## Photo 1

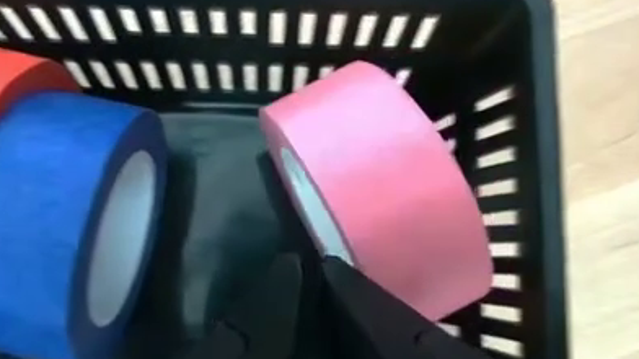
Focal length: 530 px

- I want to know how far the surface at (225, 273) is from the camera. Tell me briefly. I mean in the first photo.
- 152 mm from the camera.
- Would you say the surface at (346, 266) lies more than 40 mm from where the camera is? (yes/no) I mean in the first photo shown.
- Yes
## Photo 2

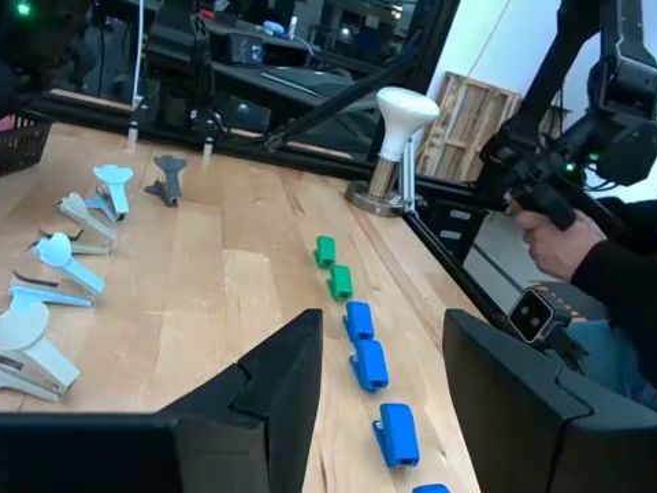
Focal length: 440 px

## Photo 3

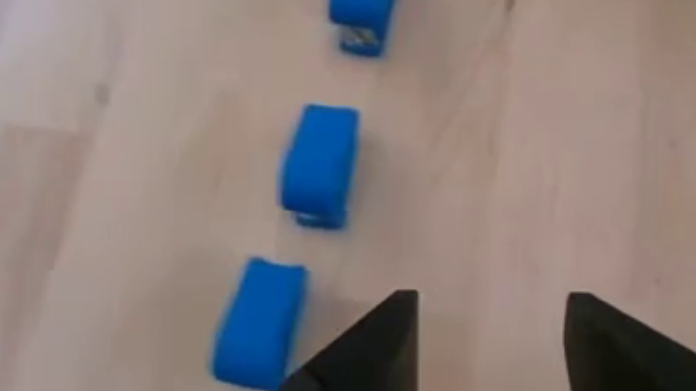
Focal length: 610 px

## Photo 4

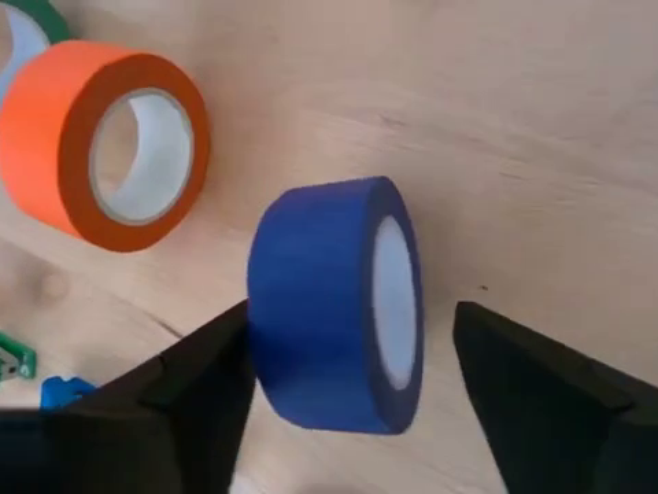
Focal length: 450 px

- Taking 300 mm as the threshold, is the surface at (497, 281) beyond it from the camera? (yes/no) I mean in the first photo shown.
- No
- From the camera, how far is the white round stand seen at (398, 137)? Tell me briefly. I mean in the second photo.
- It's about 662 mm away.
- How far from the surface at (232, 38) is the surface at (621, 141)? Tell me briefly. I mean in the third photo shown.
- Roughly 143 mm.
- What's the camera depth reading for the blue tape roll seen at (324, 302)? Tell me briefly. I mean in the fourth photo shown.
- 83 mm from the camera.
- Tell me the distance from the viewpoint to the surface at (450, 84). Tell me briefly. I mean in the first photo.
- The surface at (450, 84) sits about 143 mm away.
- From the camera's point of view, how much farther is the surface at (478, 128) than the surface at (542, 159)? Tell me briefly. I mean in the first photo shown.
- The surface at (478, 128) sits 22 mm further back.
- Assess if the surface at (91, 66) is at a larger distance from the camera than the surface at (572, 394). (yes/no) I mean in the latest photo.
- Yes
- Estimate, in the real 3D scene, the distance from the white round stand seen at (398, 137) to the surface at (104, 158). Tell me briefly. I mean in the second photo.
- Estimated: 407 mm.
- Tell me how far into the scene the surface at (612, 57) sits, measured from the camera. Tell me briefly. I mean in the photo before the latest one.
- Approximately 206 mm.
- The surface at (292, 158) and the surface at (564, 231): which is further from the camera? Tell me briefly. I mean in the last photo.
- the surface at (292, 158)
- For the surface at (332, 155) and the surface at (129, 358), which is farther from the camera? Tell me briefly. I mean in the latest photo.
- Farther: the surface at (129, 358)
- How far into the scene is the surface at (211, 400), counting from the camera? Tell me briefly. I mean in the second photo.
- It's about 62 mm away.
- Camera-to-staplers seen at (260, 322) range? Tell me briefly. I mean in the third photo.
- Roughly 180 mm.
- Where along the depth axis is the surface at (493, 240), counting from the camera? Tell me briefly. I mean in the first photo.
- Its depth is about 125 mm.
